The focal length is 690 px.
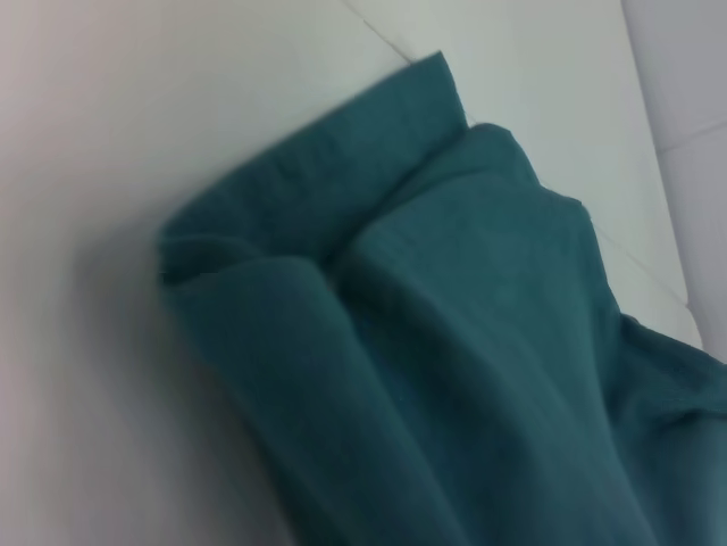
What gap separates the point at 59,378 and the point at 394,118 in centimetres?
19.3

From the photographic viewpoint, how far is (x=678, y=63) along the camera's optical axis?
0.79m

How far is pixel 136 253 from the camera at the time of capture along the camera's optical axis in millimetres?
182

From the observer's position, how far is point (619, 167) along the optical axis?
2.051 ft

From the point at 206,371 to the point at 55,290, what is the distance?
46 millimetres

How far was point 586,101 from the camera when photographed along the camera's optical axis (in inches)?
23.54

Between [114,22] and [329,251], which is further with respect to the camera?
[329,251]

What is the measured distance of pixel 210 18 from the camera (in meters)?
0.23

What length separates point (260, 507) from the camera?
0.628 ft

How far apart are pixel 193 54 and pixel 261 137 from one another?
34 millimetres

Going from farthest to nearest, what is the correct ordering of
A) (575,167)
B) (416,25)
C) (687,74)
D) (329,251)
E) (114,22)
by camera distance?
(687,74)
(575,167)
(416,25)
(329,251)
(114,22)

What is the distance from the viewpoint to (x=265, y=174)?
22.6 centimetres

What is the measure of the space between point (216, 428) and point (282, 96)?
0.416ft

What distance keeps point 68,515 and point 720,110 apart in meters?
0.78

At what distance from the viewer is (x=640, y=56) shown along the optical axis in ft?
2.69

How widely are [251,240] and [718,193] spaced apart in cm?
65.6

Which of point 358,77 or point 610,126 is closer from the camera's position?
point 358,77

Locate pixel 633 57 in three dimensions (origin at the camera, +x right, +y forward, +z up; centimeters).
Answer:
(32.3, 81.6, 25.8)

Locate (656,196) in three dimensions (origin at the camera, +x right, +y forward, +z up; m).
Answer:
(0.303, 0.708, 0.083)

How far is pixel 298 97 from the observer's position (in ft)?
0.86

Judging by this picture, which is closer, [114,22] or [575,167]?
[114,22]

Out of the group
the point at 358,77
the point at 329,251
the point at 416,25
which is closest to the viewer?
the point at 329,251

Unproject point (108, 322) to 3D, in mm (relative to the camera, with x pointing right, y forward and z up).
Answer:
(-60, 170, -11)
